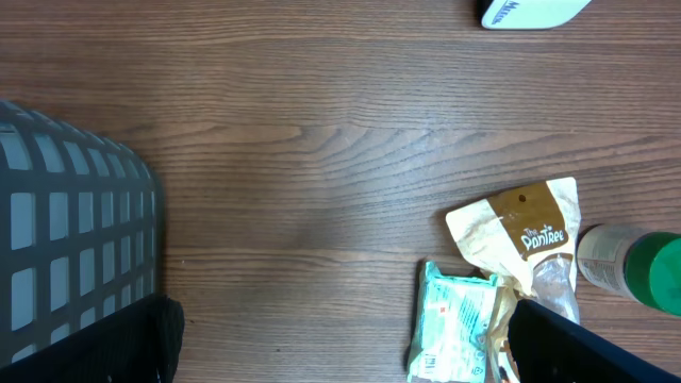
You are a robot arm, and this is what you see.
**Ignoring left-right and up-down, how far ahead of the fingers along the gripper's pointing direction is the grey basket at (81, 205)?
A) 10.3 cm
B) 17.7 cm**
A

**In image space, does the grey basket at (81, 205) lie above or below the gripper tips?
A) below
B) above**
B

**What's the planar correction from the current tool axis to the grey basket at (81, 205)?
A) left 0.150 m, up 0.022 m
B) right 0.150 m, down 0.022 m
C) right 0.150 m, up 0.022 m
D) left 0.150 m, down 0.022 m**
D

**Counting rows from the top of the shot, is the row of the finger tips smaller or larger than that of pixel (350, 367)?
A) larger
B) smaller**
B

